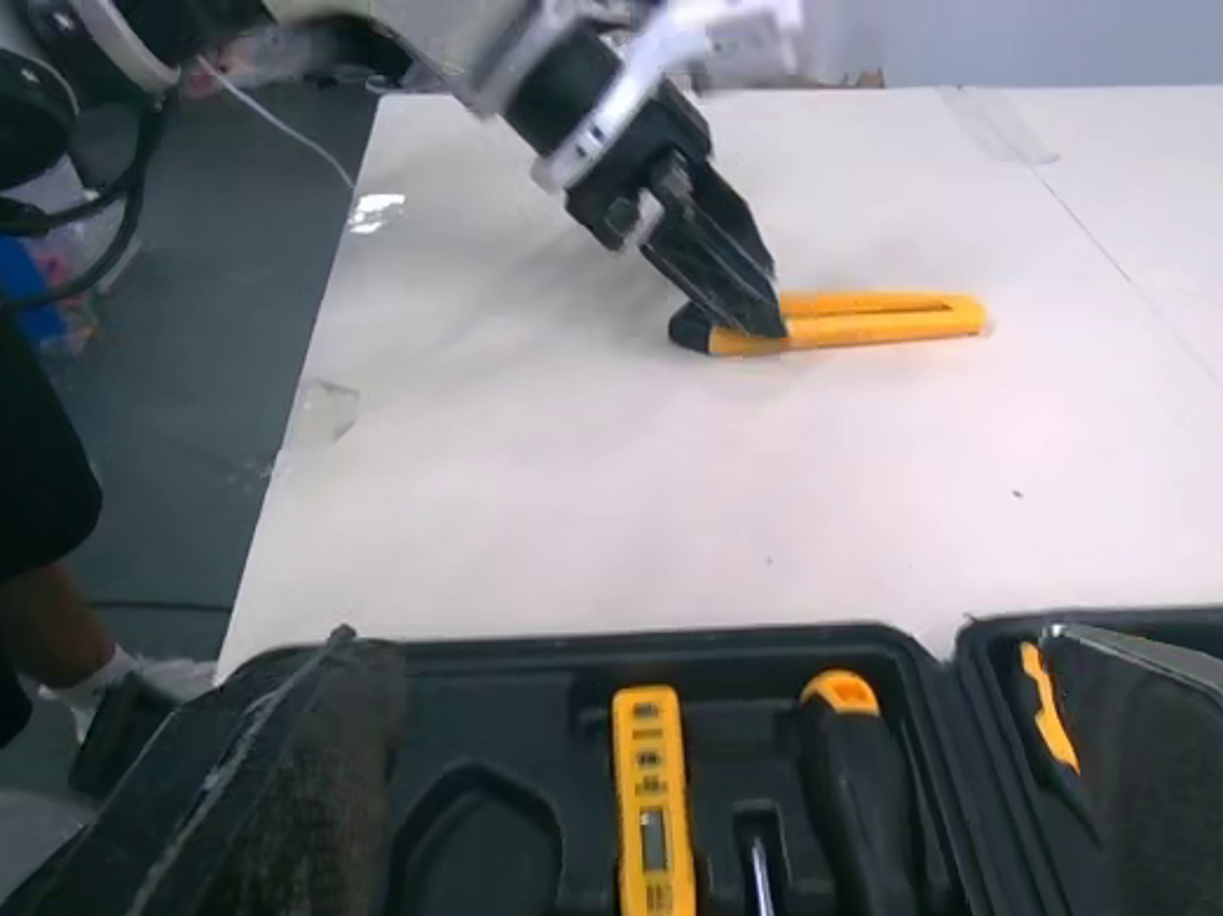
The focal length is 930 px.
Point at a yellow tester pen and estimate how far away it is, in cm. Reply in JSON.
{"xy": [645, 713], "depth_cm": 24.2}
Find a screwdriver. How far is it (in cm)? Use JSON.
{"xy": [858, 785], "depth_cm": 22.2}
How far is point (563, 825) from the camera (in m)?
0.225
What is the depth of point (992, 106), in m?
0.596
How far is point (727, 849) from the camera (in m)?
0.220
